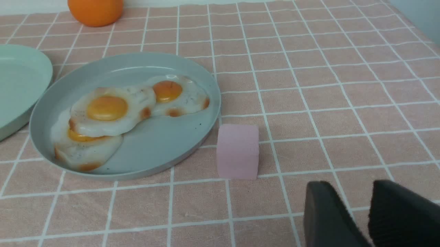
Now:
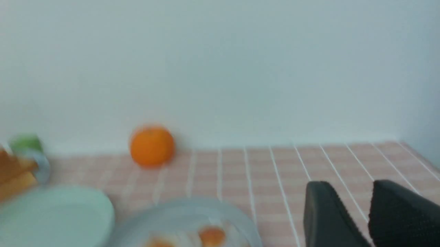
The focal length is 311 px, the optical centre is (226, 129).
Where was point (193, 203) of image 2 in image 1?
[146, 59]
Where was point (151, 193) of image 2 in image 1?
[99, 52]
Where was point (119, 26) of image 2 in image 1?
out of view
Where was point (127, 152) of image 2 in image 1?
[68, 10]
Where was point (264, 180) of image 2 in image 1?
[228, 37]
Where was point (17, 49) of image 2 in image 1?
out of view
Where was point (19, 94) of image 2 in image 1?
out of view
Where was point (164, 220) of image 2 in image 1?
[114, 77]
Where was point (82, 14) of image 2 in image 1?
out of view
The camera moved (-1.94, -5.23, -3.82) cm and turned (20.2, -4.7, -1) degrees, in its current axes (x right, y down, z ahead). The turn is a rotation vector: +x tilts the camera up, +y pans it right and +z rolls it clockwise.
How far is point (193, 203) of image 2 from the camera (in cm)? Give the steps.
Same point in image 1: (146, 59)
Lens distortion: small
With the camera's turn undone = (146, 59) rotated by (-20.2, 4.7, 1) degrees = (174, 169)
Disparity in y = 169 - 203 = -34 px
Pixels from centre = 169 - 129 = 40 px
Depth = (focal length * move down - pixels from centre * move ahead) / disparity = (311 * (-5.23) - 40 * (-3.82)) / (-34) = (-1626.53 - (-152.8)) / (-34) = -1473.73 / (-34) = 43.3 cm
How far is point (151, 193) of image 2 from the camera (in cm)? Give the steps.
Same point in image 1: (99, 52)
Lens distortion: small
With the camera's turn undone = (99, 52) rotated by (-20.2, 4.7, 1) degrees = (131, 162)
Disparity in y = 162 - 193 = -31 px
Pixels from centre = 162 - 129 = 33 px
Depth = (focal length * move down - pixels from centre * move ahead) / disparity = (311 * (-5.23) - 33 * (-3.82)) / (-31) = (-1626.53 - (-126.06)) / (-31) = -1500.47 / (-31) = 48.4 cm
